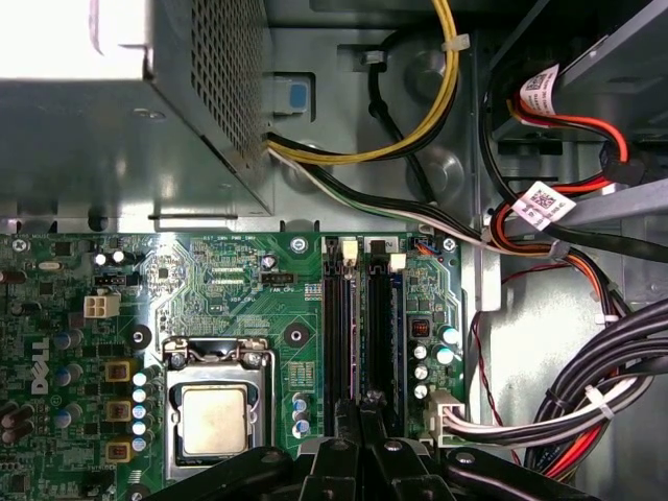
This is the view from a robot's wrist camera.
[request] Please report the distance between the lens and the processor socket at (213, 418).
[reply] 19.2 centimeters
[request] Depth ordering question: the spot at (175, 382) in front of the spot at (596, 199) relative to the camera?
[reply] nope
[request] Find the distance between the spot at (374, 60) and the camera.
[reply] 21.5 centimeters
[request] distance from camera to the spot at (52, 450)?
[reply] 19.4 centimeters
